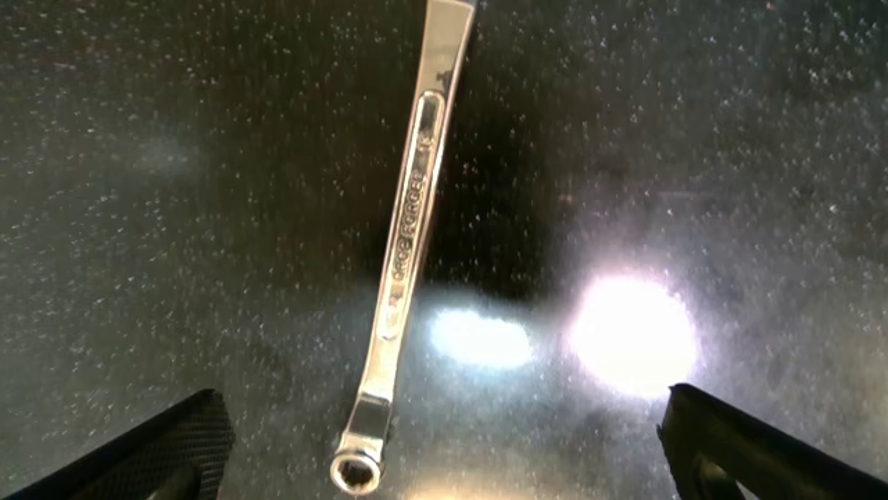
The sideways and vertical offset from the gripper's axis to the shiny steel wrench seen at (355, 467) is 0.033 meters to the left and 0.073 meters down.
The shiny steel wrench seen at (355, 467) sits 0.090 meters from the gripper's fingertips.
